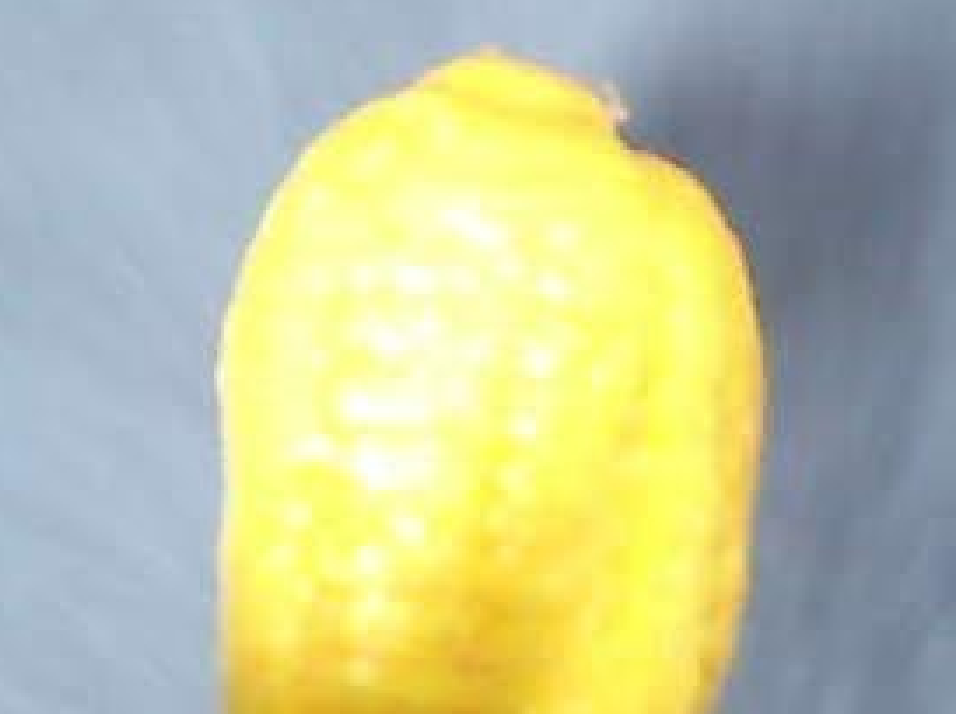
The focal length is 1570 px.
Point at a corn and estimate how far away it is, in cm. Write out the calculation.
Position in the image: (488, 334)
Edge pixels: (224, 687), (707, 704)
Size in the image = sqrt((707 - 224)**2 + (704 - 687)**2) = 483 px
Real size ~ 3.3 cm
Distance = focal length * real size / size in the image = 1570 * 3.3 / 483 = 10.7 cm
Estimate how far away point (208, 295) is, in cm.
19.0
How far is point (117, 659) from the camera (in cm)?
19.0
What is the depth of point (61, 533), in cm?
19.1
